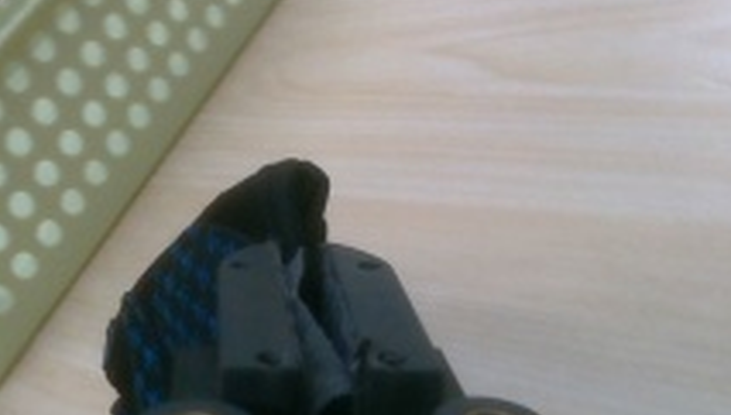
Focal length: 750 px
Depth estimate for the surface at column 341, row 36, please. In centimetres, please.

Roughly 30.9cm from the viewpoint.

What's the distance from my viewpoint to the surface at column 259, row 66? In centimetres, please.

It's about 32.0cm away.

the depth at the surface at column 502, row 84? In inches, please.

Roughly 9.8in from the viewpoint.

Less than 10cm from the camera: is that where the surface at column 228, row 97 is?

No.

